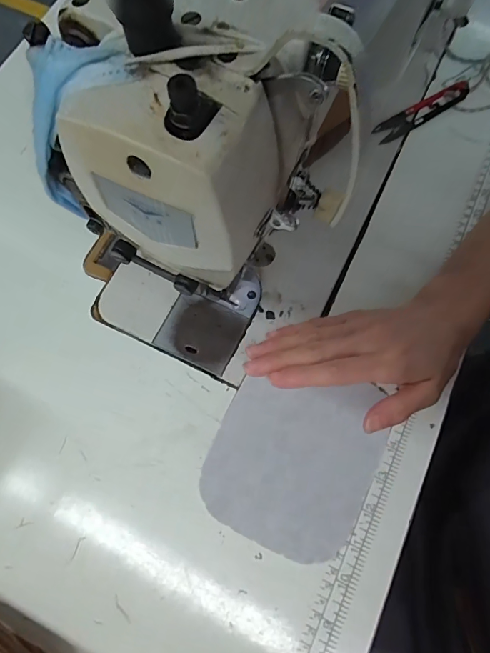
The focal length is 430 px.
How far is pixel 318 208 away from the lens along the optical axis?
242 mm

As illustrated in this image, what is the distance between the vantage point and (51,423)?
1.078 feet

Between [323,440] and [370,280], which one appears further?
[370,280]

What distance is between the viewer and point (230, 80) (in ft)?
0.50

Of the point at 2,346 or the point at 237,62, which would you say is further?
the point at 2,346

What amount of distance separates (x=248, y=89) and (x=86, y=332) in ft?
0.86

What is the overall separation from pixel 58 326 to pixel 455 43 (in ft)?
1.65

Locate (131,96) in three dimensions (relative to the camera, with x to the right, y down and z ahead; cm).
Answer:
(-4.0, -8.1, 15.0)

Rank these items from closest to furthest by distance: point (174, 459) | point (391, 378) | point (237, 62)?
1. point (237, 62)
2. point (391, 378)
3. point (174, 459)

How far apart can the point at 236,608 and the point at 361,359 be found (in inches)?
7.47

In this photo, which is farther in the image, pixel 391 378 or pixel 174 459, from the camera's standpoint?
pixel 174 459

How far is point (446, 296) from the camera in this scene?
320mm

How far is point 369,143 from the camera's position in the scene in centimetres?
41.3

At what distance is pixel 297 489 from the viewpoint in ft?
1.03

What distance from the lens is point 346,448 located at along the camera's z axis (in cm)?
32.2

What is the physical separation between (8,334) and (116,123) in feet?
0.90

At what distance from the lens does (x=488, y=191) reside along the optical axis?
0.40 metres

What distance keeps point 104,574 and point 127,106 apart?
0.968 ft

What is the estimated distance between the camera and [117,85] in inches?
6.00

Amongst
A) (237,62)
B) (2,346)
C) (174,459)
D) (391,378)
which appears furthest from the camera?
(2,346)

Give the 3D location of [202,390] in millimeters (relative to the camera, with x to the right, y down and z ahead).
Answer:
(-34, 51, 338)

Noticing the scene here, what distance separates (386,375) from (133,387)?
191mm

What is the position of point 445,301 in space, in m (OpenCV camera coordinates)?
(0.149, -0.018, 0.317)
